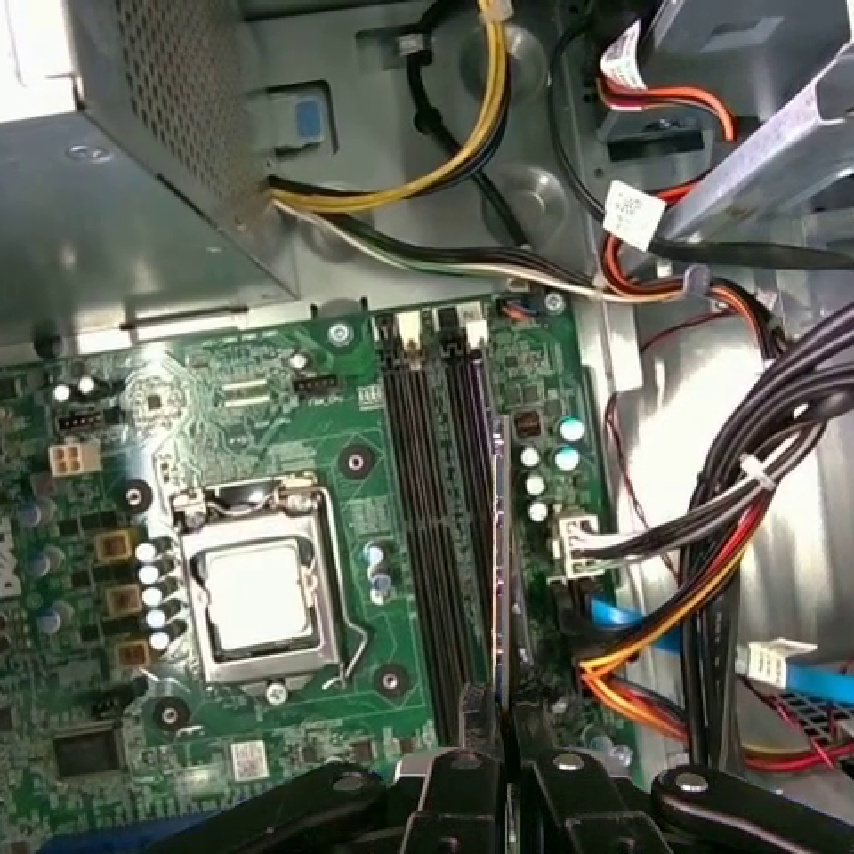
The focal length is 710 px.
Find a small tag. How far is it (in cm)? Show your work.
Location: (634, 214)
Opposite edges: (605, 204), (657, 227)
Size in pixels = √((657 − 605)² + (227 − 204)²) = 57 px
Physical size ≈ 1.4 cm
Depth = focal length × physical size / size in pixels = 710 × 1.4 / 57 = 17.4 cm
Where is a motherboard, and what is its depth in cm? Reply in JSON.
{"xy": [200, 570], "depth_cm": 23.3}
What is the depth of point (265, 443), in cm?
23.7
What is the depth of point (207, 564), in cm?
23.2
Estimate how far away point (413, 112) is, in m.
0.25
